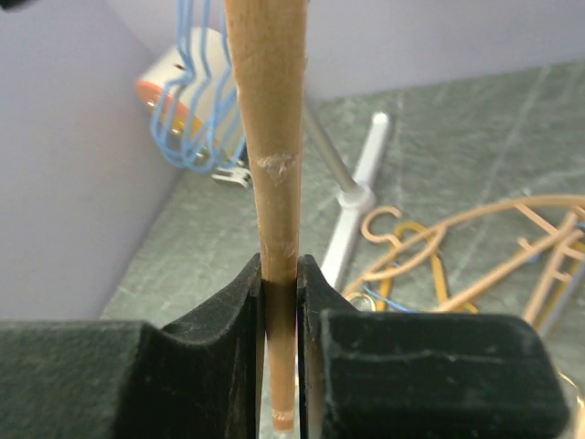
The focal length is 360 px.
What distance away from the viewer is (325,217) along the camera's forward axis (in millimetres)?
625

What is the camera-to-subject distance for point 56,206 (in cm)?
72.4

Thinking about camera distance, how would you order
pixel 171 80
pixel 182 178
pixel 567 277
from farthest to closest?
pixel 182 178 > pixel 171 80 > pixel 567 277

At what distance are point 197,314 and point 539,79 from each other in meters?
0.682

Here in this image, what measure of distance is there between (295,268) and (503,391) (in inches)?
3.43

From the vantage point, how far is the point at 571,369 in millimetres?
360

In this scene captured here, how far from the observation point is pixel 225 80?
0.689 meters

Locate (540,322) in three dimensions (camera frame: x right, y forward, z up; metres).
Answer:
(0.264, 0.389, -0.115)

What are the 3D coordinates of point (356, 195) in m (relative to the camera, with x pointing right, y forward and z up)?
(0.092, 0.574, 0.035)

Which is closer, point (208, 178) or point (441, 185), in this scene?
point (441, 185)

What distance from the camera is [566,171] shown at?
472 millimetres

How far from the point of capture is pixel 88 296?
0.782 m

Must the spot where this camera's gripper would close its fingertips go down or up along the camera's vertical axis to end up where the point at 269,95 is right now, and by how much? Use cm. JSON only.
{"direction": "up", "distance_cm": 4.1}

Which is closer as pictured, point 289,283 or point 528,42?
point 289,283

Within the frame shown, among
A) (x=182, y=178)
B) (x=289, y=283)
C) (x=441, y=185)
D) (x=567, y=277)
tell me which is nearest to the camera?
(x=289, y=283)

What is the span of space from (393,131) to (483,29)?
0.211 m

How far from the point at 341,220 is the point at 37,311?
0.627 metres

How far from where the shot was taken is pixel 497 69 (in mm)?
625

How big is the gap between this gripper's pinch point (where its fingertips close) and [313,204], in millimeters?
509

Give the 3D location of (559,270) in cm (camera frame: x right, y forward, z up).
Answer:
(29.8, 40.6, -6.1)

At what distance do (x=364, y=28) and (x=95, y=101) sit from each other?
586 millimetres

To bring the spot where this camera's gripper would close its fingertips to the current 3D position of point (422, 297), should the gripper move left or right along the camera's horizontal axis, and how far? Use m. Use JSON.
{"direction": "right", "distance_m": 0.165}

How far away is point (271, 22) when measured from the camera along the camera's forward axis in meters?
0.061

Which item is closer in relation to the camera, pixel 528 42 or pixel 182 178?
pixel 528 42

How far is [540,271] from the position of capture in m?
0.422

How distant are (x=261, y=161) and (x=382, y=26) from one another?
0.658 meters

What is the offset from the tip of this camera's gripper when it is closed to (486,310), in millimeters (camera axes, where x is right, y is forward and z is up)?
(227, 277, -95)
